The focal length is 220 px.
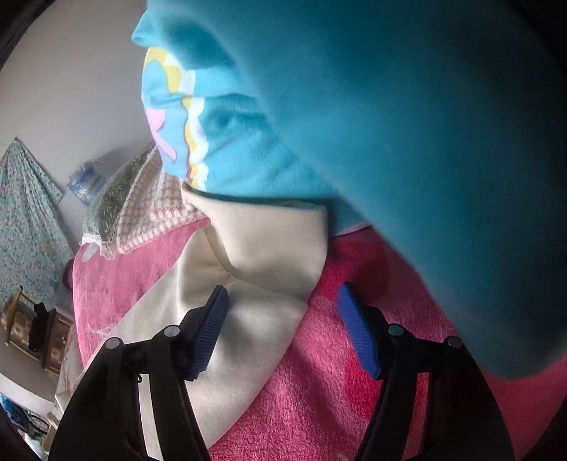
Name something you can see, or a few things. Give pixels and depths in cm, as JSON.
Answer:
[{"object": "blanket", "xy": [319, 372], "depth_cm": 10.1}, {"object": "sleeve", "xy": [248, 276], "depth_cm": 12.4}]

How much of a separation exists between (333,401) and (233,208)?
114 millimetres

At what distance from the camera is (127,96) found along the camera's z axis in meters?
1.120

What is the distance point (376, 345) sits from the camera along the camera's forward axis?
0.064 m

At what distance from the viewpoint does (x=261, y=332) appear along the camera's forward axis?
10.8 centimetres

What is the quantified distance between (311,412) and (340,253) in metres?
0.099

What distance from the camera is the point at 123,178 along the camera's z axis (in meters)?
0.329

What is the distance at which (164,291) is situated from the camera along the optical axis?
0.567 feet

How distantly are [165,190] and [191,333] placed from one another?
0.224m

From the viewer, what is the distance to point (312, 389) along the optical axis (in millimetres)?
96

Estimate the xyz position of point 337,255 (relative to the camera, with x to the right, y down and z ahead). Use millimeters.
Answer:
(36, 13, 136)

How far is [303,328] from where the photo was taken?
0.376 ft

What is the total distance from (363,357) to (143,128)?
1914mm

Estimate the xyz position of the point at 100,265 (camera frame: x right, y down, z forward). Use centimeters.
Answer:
(-31.1, 5.3, 27.9)

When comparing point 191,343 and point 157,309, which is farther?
point 157,309

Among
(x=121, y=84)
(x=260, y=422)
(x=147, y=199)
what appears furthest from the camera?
(x=121, y=84)

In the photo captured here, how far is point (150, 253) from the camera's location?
0.775 feet
